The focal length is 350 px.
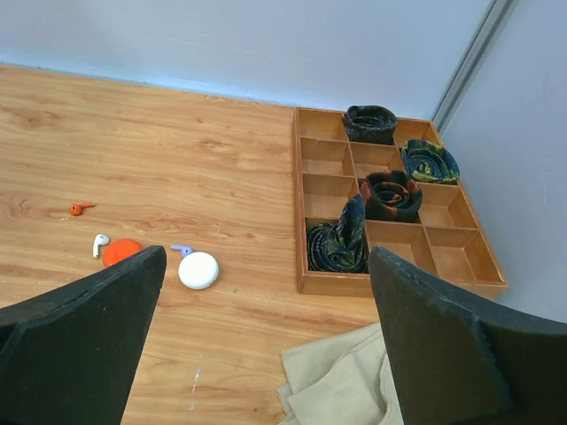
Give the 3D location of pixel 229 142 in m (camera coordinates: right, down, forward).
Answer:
(-0.092, -0.123, 0.620)

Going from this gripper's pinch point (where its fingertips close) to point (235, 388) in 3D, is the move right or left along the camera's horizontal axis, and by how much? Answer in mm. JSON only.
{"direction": "left", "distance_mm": 42}

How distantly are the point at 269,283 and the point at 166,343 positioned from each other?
5.53 inches

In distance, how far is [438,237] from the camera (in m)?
0.493

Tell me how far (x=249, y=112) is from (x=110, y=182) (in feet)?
0.974

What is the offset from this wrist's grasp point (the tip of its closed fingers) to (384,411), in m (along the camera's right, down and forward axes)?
(0.104, 0.170, 0.173)

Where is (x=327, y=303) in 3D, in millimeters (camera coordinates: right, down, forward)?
(59, 118, 438)

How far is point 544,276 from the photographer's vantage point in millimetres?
412

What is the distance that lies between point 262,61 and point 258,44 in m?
0.034

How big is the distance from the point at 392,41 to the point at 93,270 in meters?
0.619

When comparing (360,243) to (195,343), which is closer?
(195,343)

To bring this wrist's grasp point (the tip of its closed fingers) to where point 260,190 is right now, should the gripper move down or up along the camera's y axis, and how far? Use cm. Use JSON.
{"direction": "up", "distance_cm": 5.1}

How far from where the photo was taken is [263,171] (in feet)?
1.903

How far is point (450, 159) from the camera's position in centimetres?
55.7

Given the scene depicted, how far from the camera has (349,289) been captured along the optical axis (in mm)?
432

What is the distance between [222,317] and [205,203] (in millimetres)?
183

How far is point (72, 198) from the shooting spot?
50.0cm

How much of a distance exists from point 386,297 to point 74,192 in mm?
516

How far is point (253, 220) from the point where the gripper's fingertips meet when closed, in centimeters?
36.3

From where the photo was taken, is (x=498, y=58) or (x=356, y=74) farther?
(x=356, y=74)

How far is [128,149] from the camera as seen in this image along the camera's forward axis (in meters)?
0.579

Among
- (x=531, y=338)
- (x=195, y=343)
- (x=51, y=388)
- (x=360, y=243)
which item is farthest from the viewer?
(x=360, y=243)

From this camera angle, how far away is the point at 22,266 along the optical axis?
425 mm

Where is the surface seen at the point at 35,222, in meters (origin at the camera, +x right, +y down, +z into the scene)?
(-0.335, 0.017, 0.466)

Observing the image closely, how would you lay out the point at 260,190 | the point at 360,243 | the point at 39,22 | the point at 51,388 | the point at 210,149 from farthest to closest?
the point at 39,22 > the point at 210,149 > the point at 260,190 > the point at 360,243 > the point at 51,388

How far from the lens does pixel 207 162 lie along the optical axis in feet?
1.901
